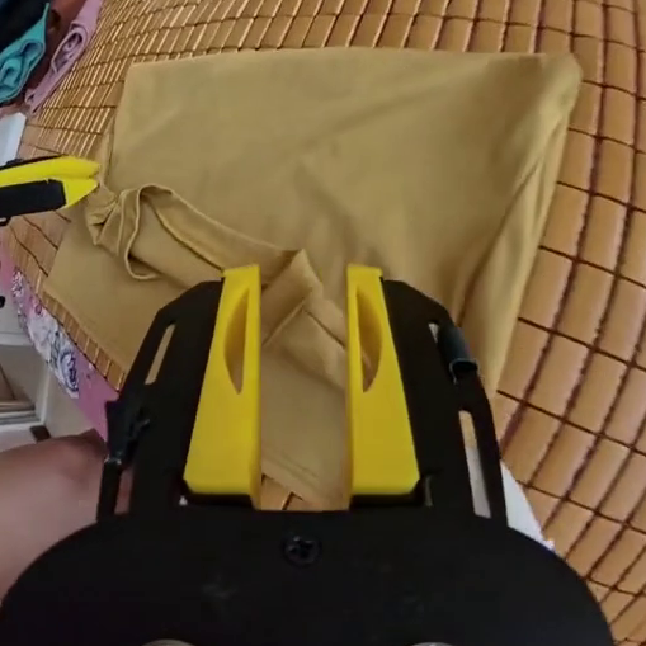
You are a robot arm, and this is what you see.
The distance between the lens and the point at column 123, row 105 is 11.6 in.
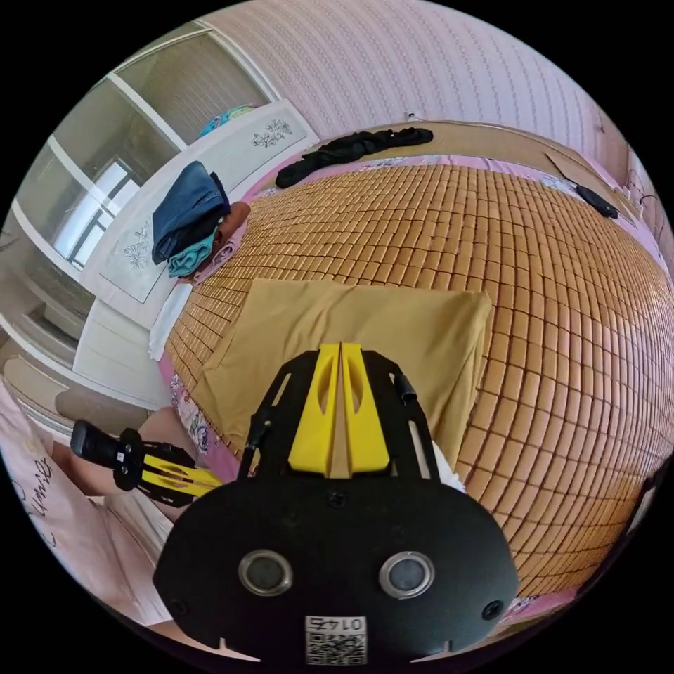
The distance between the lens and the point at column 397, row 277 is 10.4 in.
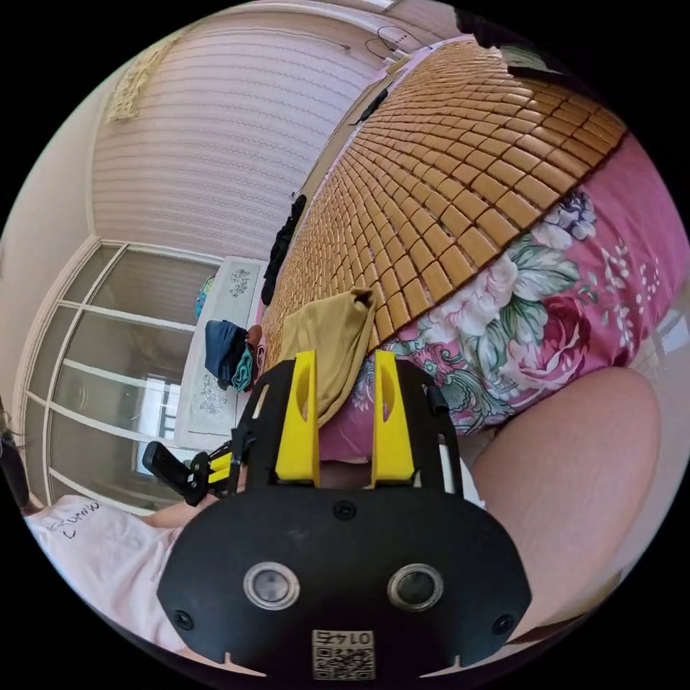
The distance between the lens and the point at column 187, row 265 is 63.0 in.
